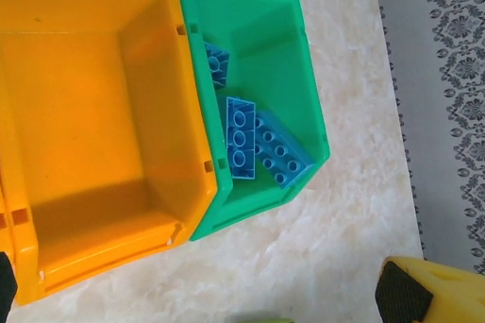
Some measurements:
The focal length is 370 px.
From the end effector fingertips to the green bin near 273,30 it is 268mm.
